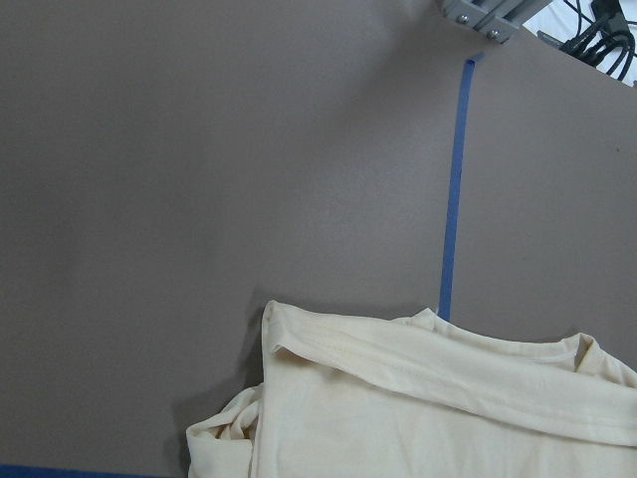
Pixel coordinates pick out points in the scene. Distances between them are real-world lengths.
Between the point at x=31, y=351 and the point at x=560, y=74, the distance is 47.8 cm.
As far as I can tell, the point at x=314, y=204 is 31.7 cm from the camera.
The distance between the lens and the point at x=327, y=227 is 31.8 cm.
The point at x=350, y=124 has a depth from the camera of 33.9 cm.
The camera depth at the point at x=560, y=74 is 43.7 cm.
